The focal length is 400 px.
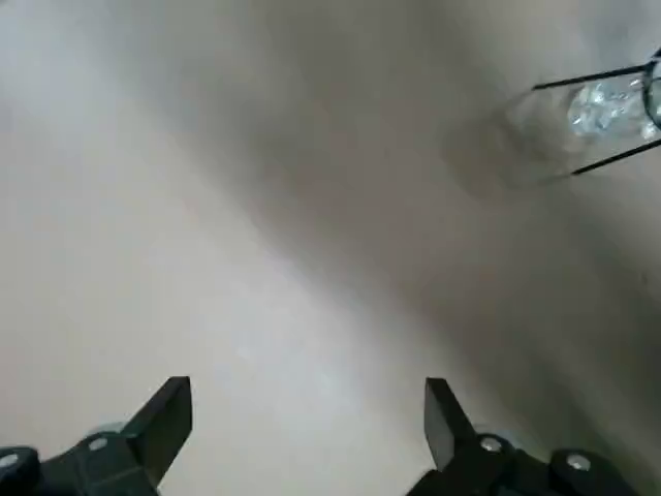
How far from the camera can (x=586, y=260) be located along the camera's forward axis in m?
0.482

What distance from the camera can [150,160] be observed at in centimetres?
41.2

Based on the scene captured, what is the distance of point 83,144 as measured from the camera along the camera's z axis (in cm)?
40.3

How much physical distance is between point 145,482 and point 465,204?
43.4cm

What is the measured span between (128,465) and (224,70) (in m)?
0.404

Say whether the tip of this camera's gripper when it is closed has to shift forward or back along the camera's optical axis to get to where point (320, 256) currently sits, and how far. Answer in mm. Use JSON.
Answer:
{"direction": "forward", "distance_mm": 290}

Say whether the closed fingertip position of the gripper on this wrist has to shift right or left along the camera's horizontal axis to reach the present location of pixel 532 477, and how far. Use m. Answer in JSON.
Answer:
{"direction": "right", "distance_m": 0.054}

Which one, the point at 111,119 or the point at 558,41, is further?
the point at 558,41

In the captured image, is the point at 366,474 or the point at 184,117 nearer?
the point at 184,117

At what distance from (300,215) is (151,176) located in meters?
0.160

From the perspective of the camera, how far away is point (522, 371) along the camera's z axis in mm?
493

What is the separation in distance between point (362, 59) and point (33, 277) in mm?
414

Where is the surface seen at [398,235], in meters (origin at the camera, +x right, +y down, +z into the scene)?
(0.074, -0.021, 0.452)

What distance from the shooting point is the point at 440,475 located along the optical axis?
7.8 cm

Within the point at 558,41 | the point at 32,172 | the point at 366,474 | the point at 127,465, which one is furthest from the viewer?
the point at 366,474

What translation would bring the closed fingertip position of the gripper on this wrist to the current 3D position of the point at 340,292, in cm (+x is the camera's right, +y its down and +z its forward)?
(1.7, -0.6, 29.8)

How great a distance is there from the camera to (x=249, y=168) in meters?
0.424

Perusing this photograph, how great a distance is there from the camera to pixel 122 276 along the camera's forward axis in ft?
1.398

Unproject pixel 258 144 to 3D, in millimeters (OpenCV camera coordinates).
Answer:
(-77, -115, 422)

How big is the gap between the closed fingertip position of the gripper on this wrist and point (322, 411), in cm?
34.5

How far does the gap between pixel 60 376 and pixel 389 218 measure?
40.1 cm

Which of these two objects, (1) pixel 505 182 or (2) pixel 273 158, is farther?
(1) pixel 505 182

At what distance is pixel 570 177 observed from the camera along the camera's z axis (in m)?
0.464

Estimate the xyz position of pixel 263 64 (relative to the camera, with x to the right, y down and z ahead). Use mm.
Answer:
(-70, -195, 411)

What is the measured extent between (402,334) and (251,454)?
228mm

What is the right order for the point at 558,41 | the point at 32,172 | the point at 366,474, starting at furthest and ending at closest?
the point at 366,474 → the point at 558,41 → the point at 32,172

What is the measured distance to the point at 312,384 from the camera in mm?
466
